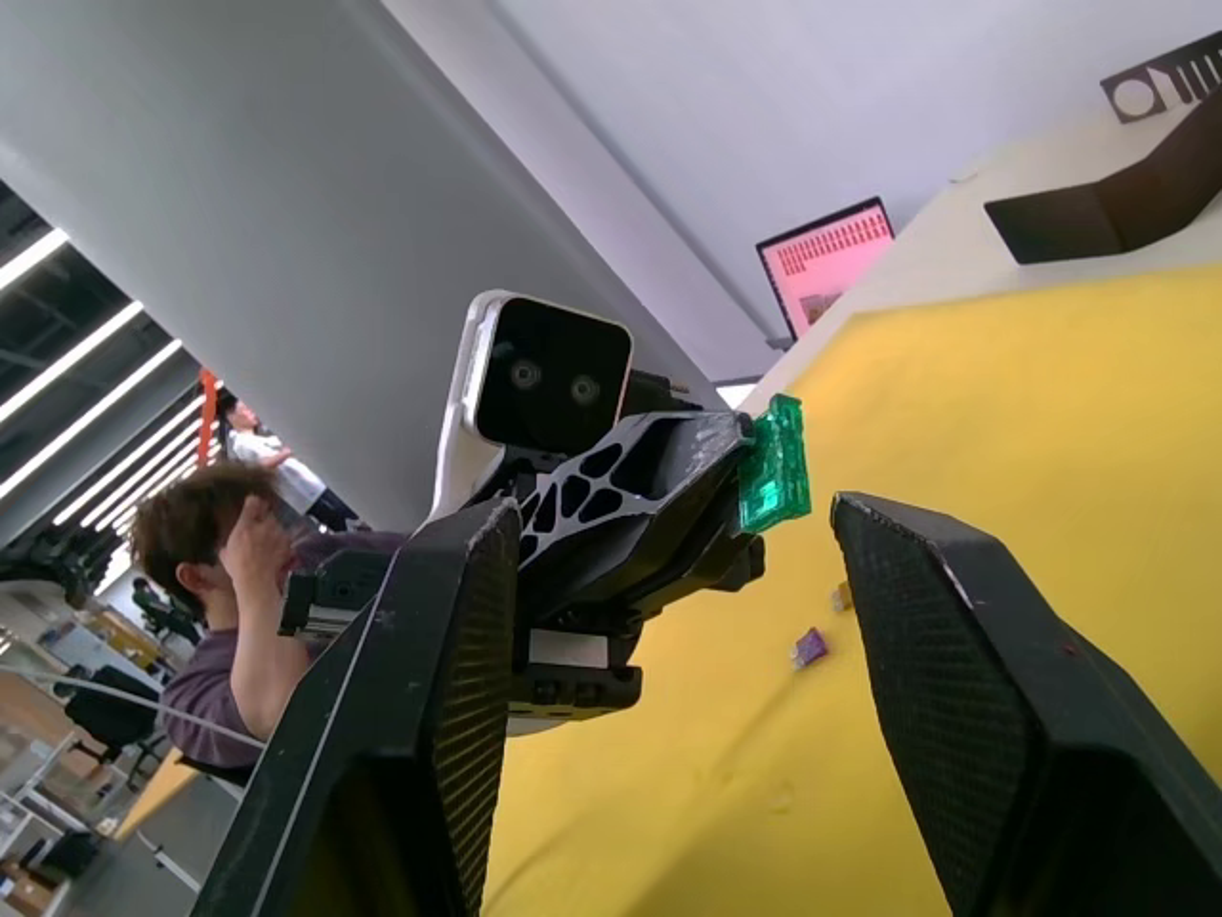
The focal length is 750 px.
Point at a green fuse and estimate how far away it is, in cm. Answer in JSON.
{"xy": [772, 467], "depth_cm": 10.3}
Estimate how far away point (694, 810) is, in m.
0.321
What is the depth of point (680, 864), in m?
0.303
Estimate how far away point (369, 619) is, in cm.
6.9
